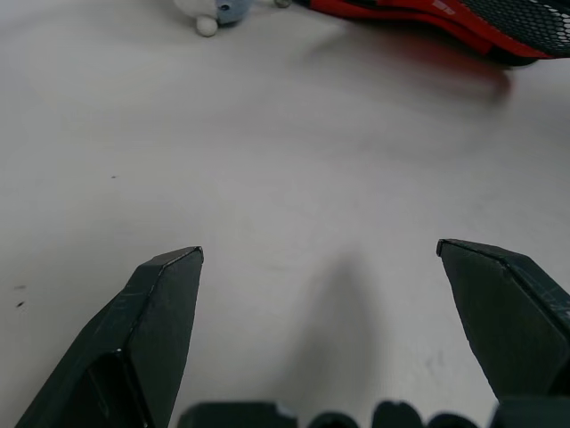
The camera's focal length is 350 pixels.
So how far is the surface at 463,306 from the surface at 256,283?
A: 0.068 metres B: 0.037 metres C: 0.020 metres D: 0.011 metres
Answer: A
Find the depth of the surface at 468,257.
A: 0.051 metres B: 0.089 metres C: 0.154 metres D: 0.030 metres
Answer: B
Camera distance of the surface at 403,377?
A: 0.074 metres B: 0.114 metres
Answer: B
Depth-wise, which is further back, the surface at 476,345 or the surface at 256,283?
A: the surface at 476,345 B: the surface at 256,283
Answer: B
